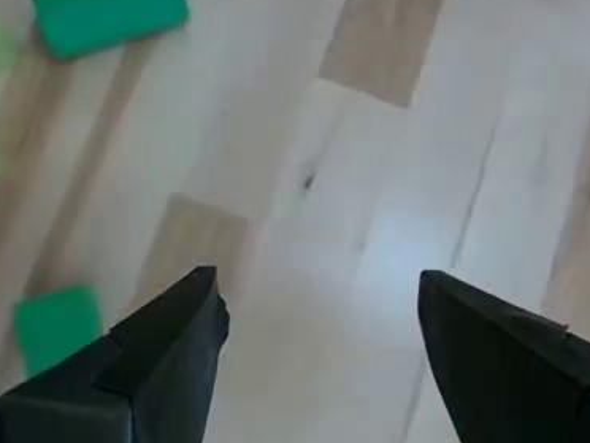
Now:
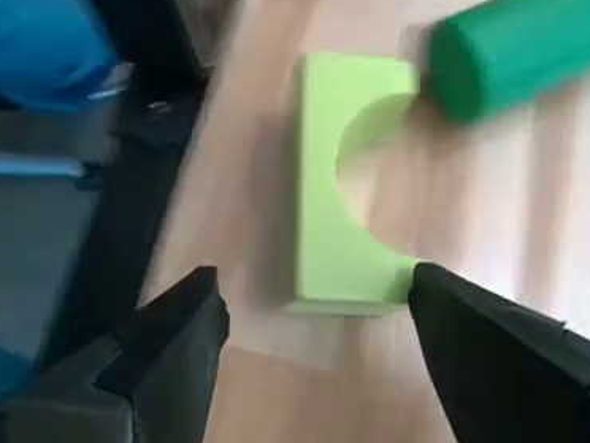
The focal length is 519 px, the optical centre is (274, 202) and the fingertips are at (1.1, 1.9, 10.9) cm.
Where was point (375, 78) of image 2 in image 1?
out of view
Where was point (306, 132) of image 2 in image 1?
out of view
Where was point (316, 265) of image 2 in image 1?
out of view
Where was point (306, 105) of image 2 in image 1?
out of view
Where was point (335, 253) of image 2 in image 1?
out of view
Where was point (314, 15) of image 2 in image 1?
out of view
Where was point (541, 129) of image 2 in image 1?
[125, 62]
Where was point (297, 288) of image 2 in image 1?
out of view
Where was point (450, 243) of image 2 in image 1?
[42, 132]
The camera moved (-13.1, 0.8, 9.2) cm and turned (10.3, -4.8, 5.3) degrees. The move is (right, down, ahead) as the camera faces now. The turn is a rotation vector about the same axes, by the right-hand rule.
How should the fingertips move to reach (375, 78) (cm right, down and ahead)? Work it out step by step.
Same point in image 1: out of view, so can't triangulate
Estimated depth ≈ 12.5 cm
Right of the camera = (x - centre x) · depth / focal length = (375 - 274) · 12.5 / 519 = 2.4 cm
Down from the camera = (y - centre y) · depth / focal length = (78 - 202) · 12.5 / 519 = -3.0 cm
Offset = (right, down, depth) - fingertips = (2.4, -3.0, 12.5) - (1.1, 1.9, 10.9) = (1.3, -4.9, 1.6) cm
Between the fingers? no
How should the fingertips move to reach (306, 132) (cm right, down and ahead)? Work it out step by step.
Same point in image 1: out of view, so can't triangulate
Estimated depth ≈ 12.0 cm
Right of the camera = (x - centre x) · depth / focal length = (306 - 274) · 12.0 / 519 = 0.7 cm
Down from the camera = (y - centre y) · depth / focal length = (132 - 202) · 12.0 / 519 = -1.6 cm
Offset = (right, down, depth) - fingertips = (0.7, -1.6, 12.0) - (1.1, 1.9, 10.9) = (-0.4, -3.5, 1.1) cm
Between the fingers? no
